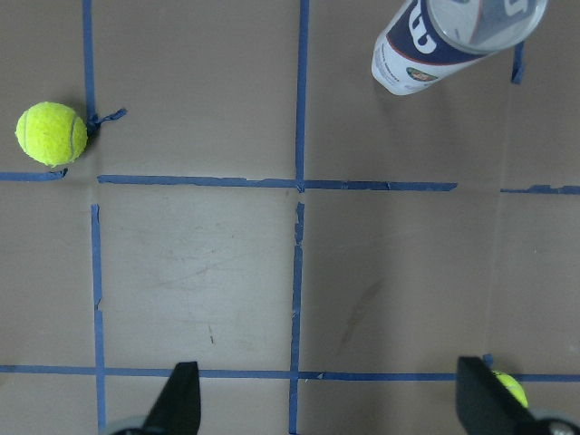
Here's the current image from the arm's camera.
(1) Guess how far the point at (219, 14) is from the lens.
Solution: It's 0.466 metres away.
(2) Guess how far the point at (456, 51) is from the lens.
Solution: It's 0.292 metres away.
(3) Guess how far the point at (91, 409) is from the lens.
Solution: It's 0.533 metres away.
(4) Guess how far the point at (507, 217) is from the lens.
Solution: It's 0.503 metres away.
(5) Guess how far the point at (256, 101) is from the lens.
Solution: It's 0.480 metres away.
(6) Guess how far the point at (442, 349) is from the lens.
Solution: It's 0.527 metres away.
